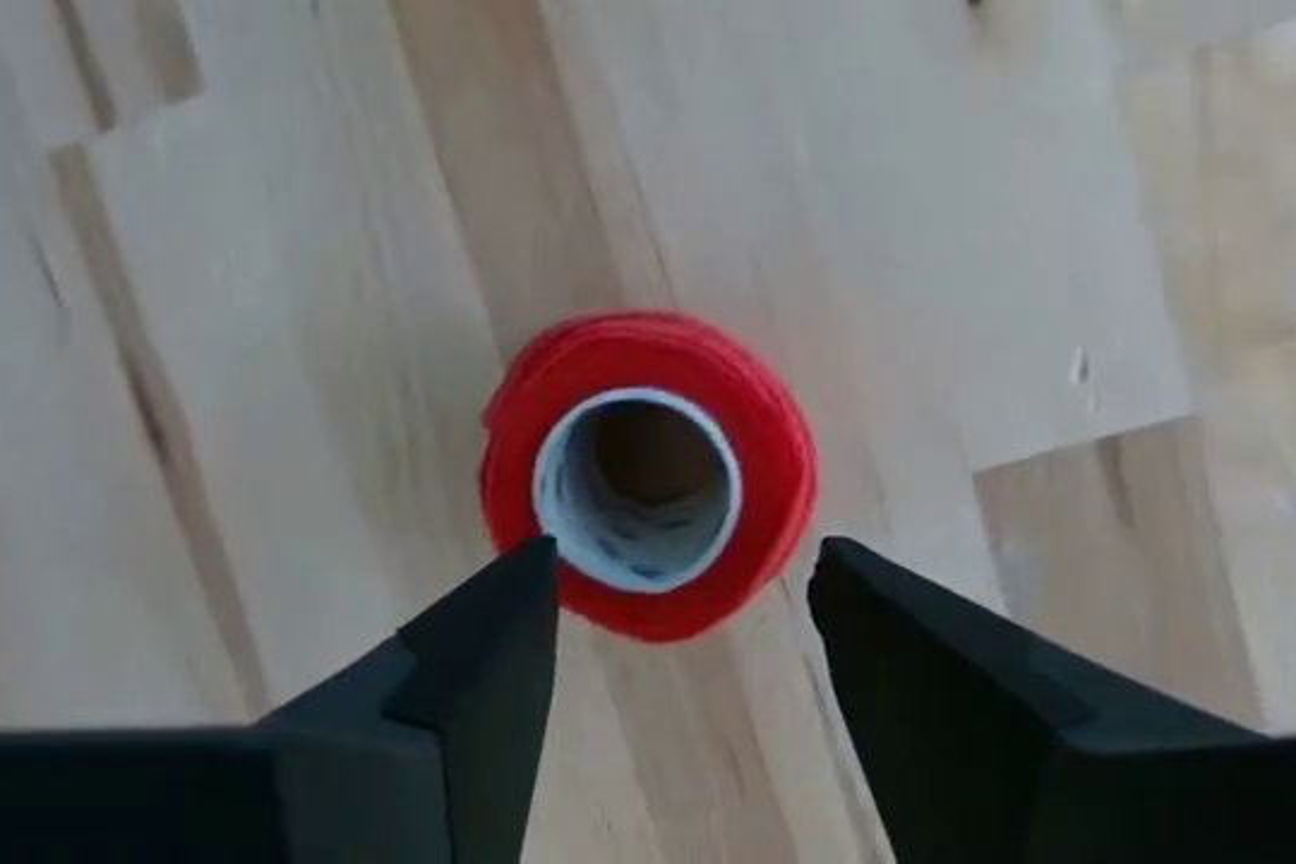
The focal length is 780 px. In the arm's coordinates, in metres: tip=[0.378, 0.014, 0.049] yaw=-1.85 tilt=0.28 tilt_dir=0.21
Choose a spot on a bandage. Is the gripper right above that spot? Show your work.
Bandage: at (651, 474)
Spot straight below the gripper: (698, 555)
Error right in the image ≈ -0.012 m
Error up in the image ≈ 0.004 m
Image right, in the arm's axes = (cos(yaw), sin(yaw)) = (cos(-1.85), sin(-1.85)) = (-0.276, -0.961)
Image up, in the arm's axes = (-sin(yaw), cos(yaw)) = (0.961, -0.276)
Move = error right × image right + error up × image up = -0.012 × (-0.276, -0.961) + 0.004 × (0.961, -0.276) = (0.007, 0.010) m
New position = tip + move = (0.378, 0.014) + (0.007, 0.010) = (0.385, 0.024) m
Length of the move = √(0.007² + 0.010²) = 0.012 m
Lined up (within 0.02 m)? 0.012 < 0.02, so yes
